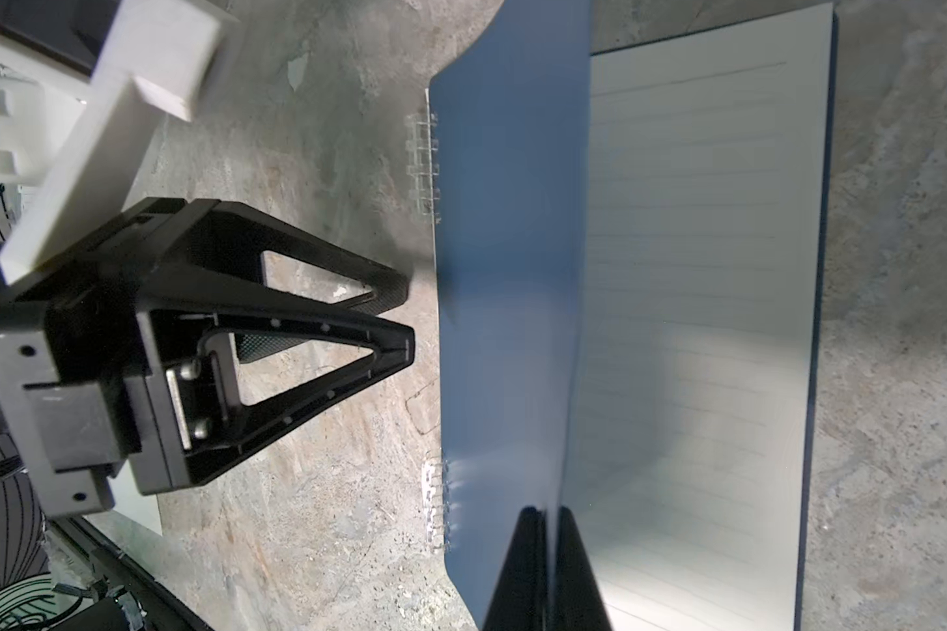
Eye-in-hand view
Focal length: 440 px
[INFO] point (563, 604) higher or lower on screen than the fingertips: lower
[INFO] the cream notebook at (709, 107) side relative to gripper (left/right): right
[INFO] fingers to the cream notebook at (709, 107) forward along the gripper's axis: 9.1 cm
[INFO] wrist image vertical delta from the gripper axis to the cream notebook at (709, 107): 7.2 cm up
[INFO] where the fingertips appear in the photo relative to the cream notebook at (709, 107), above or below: below
